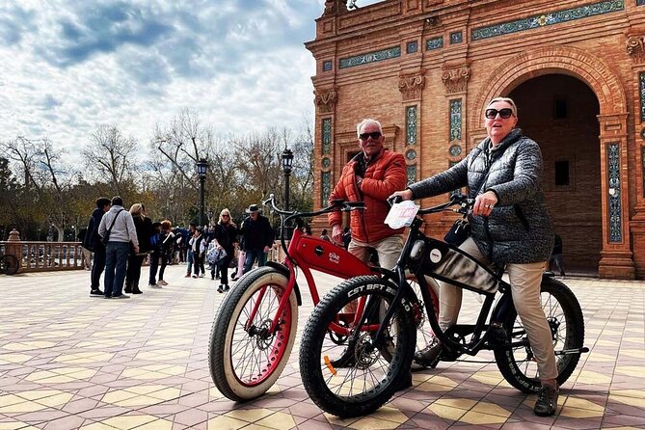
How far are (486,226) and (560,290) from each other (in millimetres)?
771

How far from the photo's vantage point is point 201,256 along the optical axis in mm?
14539

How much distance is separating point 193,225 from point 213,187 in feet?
76.2

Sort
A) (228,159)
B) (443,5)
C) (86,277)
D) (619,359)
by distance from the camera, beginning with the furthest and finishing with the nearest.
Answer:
(228,159) → (443,5) → (86,277) → (619,359)

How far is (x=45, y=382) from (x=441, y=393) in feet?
8.55

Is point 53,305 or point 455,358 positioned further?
point 53,305

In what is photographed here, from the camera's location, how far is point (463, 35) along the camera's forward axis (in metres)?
17.4

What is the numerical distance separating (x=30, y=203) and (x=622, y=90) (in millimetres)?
43191

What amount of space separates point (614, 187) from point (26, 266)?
18.1 meters

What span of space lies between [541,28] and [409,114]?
5.11 m

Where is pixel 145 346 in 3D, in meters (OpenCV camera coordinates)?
(-1.62, 1.20, 4.50)

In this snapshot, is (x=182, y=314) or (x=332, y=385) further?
(x=182, y=314)

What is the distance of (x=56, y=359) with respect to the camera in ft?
13.0

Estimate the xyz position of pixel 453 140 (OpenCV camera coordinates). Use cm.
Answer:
(463, -264, 1742)

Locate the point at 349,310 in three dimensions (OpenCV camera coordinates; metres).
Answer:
(0.17, 0.61, 3.14)

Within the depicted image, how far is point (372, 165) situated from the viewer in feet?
12.2

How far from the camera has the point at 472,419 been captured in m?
2.67

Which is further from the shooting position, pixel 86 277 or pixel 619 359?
pixel 86 277

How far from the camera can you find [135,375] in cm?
350

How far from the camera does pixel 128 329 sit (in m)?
5.41

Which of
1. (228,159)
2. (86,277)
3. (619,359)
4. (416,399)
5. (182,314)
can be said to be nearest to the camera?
(416,399)

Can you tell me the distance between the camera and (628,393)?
319cm

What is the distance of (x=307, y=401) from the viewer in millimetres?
2939
